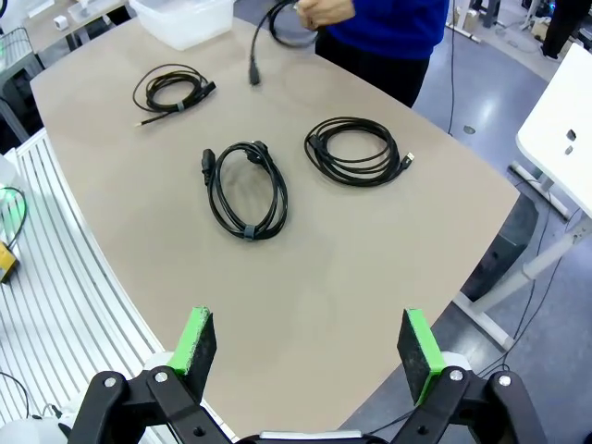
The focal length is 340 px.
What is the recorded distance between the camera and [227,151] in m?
0.50

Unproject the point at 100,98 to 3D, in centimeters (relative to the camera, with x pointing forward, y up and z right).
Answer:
(63.6, 31.0, -46.2)

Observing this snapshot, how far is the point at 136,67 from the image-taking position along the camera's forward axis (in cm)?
69.0

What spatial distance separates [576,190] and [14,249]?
1335 mm

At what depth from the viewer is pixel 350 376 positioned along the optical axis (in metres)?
0.38

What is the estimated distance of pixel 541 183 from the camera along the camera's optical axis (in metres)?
1.62

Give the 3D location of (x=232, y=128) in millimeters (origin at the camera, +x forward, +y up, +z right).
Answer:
(570, 186, -118)

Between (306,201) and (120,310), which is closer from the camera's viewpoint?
(306,201)

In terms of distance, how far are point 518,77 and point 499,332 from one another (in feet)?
7.63

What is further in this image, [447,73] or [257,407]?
[447,73]

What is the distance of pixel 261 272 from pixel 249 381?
0.14 m

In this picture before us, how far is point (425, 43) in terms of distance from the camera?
697 millimetres

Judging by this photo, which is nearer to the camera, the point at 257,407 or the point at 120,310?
the point at 257,407

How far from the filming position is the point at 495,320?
1264 millimetres

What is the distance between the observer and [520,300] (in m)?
1.30

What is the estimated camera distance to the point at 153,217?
48.0 cm

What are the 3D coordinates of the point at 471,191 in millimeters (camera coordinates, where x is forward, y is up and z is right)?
(508, 67, 292)

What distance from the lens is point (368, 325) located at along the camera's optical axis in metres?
0.41

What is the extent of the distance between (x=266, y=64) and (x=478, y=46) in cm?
281.8

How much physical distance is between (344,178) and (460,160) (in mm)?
226

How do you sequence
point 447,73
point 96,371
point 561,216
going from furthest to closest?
point 447,73, point 561,216, point 96,371

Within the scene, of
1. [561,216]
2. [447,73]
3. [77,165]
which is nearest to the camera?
[77,165]

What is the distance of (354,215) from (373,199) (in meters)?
0.04
